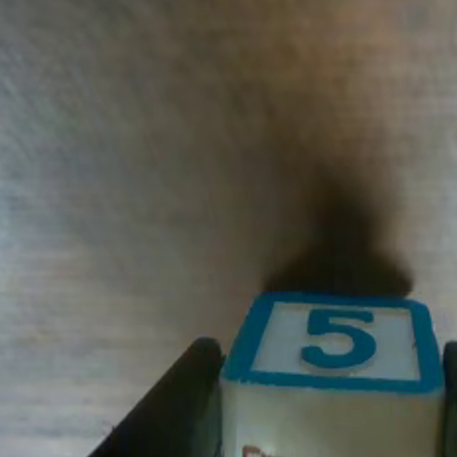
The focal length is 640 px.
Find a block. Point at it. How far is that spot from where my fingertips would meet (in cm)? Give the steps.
Where the fingertips would meet: pixel (325, 374), depth: about 9.5 cm
Block: pixel (329, 381), depth: about 7.9 cm
Forward = object depth - fingertip depth = 7.9 - 9.5 = -1.6 cm
Right of the fingertips: about 0.1 cm
Down from the fingertips: about -0.5 cm
Straight-line distance = sqrt(forward^2 + right^2 + down^2) = sqrt((-1.6)^2 + 0.1^2 + (-0.5)^2) = 1.7 cm
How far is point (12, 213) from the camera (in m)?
0.103
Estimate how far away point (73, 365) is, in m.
0.121
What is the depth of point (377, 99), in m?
0.091
